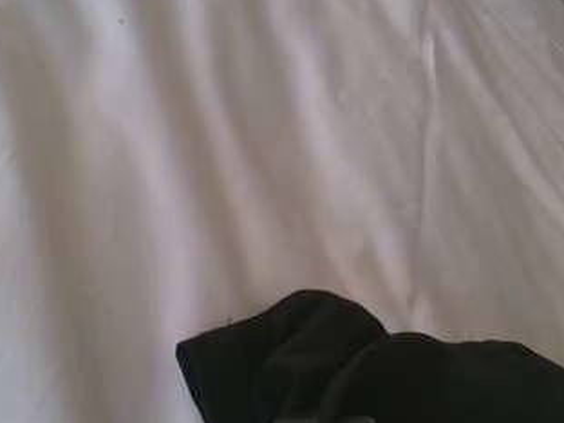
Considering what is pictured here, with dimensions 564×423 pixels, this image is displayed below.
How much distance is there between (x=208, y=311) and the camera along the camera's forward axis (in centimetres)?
24.8

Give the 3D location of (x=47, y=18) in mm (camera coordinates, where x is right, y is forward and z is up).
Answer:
(-97, 300, 79)

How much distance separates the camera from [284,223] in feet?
1.049

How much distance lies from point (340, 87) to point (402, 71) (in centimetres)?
9.4

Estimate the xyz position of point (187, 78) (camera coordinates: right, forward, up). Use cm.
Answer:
(-4.5, 34.1, 6.2)

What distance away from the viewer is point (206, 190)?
295mm

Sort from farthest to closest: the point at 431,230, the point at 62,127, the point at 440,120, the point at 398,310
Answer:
1. the point at 440,120
2. the point at 431,230
3. the point at 398,310
4. the point at 62,127

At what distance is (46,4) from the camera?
1.004 ft

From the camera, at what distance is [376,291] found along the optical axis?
0.330 metres

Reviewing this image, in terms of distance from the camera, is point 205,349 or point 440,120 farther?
point 440,120

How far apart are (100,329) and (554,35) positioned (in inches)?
36.78

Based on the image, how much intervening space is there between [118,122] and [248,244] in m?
0.071

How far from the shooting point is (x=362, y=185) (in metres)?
0.382

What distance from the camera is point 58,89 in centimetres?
27.3

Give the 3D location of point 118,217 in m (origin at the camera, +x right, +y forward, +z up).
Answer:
(-0.057, 0.248, -0.002)

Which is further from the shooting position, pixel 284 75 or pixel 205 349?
pixel 284 75

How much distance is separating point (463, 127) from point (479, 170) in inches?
1.76

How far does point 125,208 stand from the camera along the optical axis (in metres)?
0.254

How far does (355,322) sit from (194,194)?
8.2cm

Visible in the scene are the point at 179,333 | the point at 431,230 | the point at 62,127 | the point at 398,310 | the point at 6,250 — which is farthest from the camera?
the point at 431,230

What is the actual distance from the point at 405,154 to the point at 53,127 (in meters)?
0.233

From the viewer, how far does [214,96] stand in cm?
34.8

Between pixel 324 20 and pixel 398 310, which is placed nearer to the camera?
pixel 398 310
